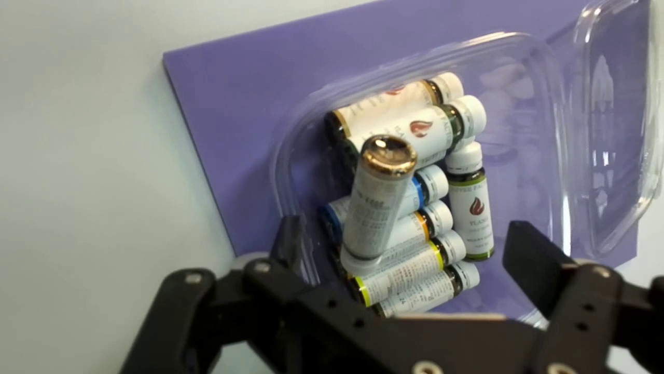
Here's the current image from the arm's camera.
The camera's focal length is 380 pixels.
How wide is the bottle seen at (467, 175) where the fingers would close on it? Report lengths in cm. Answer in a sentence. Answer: The breadth of the bottle seen at (467, 175) is about 2.4 centimeters.
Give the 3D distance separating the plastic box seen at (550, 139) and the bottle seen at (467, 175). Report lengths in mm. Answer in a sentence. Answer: Taking depth into account, the plastic box seen at (550, 139) and the bottle seen at (467, 175) are 86 millimeters apart.
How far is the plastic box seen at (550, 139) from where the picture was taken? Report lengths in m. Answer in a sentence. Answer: The distance between the lens and the plastic box seen at (550, 139) is 0.272 meters.
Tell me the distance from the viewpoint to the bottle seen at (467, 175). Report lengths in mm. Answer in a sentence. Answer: The bottle seen at (467, 175) lies at roughly 234 millimeters from the camera.
